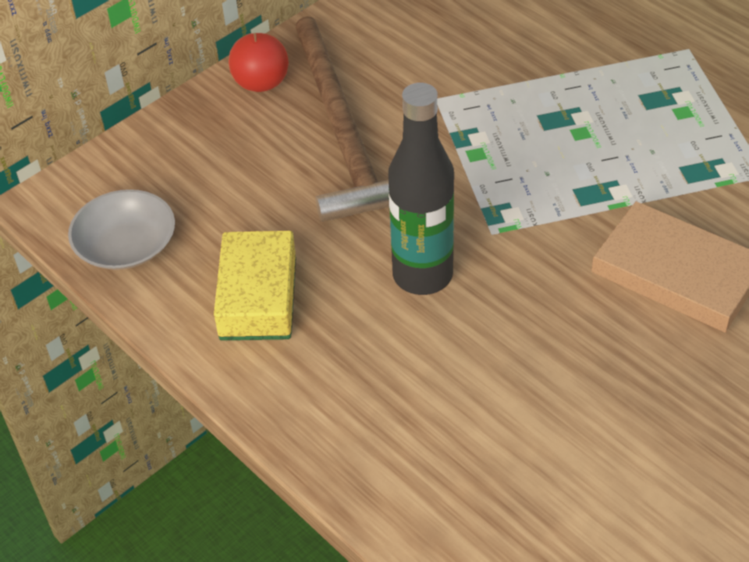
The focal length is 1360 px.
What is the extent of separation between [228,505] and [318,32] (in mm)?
951

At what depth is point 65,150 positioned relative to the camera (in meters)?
1.712

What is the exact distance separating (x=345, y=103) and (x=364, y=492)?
1.555 ft

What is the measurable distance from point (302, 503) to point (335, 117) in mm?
460

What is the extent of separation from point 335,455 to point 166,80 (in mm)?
742

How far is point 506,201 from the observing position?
1.395m

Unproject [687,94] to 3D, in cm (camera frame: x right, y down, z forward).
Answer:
(34.2, -20.3, 148.9)

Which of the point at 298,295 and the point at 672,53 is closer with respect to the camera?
the point at 298,295

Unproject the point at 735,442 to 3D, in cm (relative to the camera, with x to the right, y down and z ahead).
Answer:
(31.7, 14.1, 119.6)

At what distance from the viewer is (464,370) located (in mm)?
1258

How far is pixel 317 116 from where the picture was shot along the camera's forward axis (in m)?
1.489

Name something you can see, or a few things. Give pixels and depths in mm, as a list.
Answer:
- box [676,265]: 1300 mm
- bottle [421,198]: 1217 mm

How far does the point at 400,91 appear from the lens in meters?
1.510

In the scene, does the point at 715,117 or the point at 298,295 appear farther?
the point at 715,117

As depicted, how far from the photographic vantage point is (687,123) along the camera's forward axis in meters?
1.459

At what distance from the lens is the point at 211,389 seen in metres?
1.254

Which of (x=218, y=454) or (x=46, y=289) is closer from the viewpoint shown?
(x=46, y=289)

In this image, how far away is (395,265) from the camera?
4.292 ft
